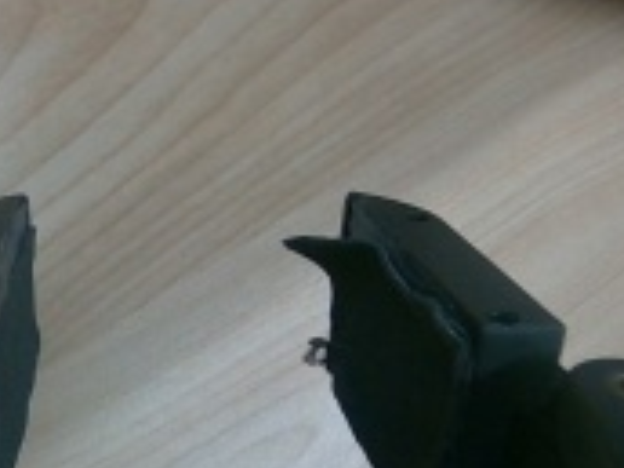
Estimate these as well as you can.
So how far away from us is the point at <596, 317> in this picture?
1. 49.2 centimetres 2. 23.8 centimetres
2
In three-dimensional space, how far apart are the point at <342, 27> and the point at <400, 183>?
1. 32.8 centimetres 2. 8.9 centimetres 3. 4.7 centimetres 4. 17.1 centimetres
3
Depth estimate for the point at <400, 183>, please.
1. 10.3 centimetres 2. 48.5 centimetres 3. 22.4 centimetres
3
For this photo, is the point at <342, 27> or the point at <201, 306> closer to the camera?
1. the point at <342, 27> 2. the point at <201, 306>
2
